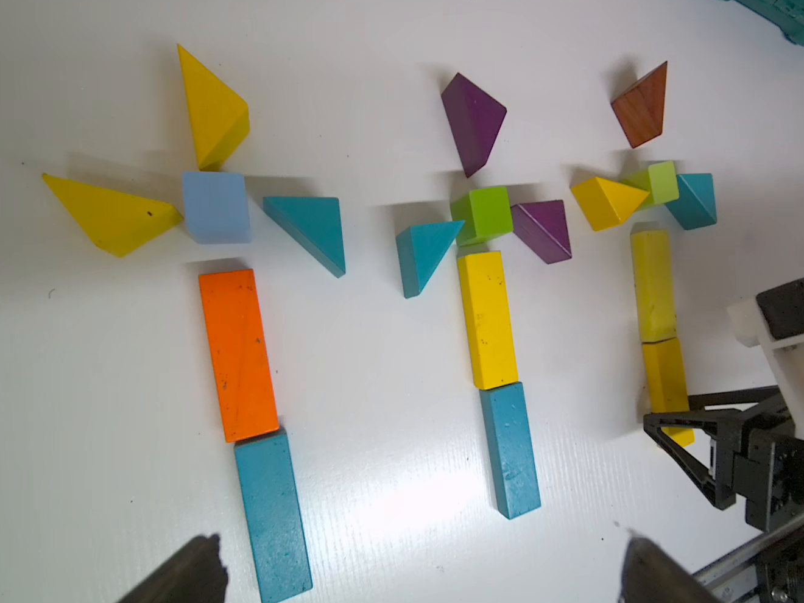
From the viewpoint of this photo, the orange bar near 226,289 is 9.0 in away.
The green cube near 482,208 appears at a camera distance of 10.6 in.
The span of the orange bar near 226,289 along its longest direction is 3.5 in.
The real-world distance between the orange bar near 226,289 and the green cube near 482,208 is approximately 6.5 in.
